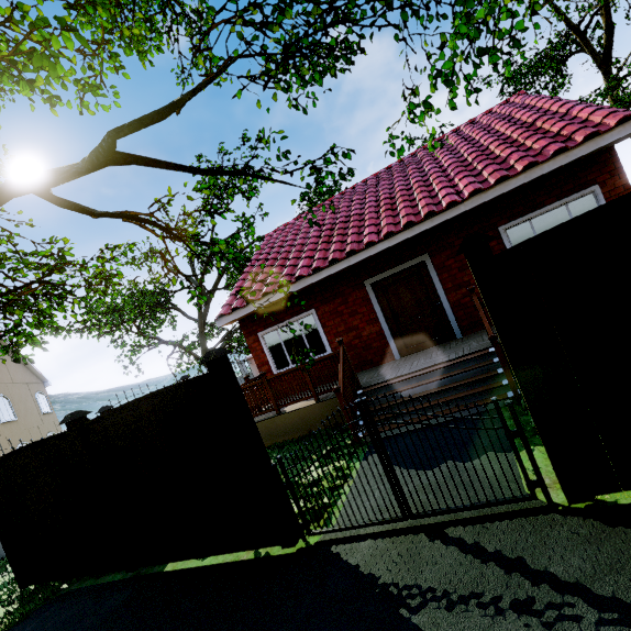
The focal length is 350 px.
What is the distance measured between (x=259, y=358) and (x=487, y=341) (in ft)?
21.2

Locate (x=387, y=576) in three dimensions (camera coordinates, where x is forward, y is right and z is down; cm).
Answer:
(327, 69, 249)

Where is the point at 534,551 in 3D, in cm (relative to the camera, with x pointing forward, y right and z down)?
(284, 185, 199)

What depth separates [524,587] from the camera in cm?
258

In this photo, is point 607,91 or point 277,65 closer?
point 277,65

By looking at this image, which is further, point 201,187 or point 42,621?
point 42,621

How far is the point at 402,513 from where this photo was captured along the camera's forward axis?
3.85 meters

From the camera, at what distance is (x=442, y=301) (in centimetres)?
855

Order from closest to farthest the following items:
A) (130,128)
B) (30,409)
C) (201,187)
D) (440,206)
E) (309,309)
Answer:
(130,128)
(201,187)
(440,206)
(309,309)
(30,409)

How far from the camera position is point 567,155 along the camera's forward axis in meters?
6.81

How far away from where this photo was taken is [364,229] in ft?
30.6

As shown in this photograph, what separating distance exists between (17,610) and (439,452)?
24.9 ft

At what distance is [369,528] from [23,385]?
28.2 meters

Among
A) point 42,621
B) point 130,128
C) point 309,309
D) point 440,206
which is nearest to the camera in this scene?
point 130,128

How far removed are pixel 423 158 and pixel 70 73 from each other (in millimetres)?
10229

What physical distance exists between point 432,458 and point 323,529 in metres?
1.80

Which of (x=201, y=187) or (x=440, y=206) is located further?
(x=440, y=206)

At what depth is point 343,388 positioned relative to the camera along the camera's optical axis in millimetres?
6839

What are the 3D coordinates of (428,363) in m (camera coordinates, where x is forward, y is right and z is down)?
(7.22, 2.37, 1.01)

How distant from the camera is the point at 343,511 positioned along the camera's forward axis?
465cm

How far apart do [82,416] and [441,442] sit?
5574 millimetres

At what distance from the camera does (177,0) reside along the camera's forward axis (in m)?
9.80

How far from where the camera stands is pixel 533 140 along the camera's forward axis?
7.72 metres
